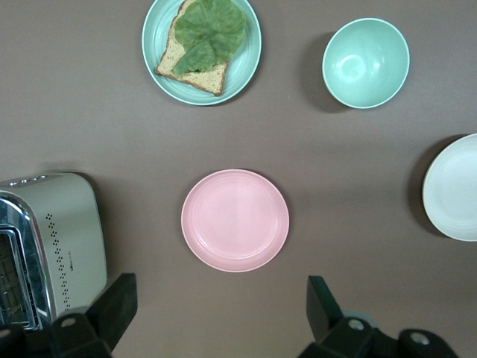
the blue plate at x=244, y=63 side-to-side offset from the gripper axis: right: 1.5 cm
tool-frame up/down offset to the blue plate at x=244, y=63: up: 23.6 cm
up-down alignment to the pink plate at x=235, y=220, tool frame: down: 4.4 cm
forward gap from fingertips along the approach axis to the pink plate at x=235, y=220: 38.5 cm
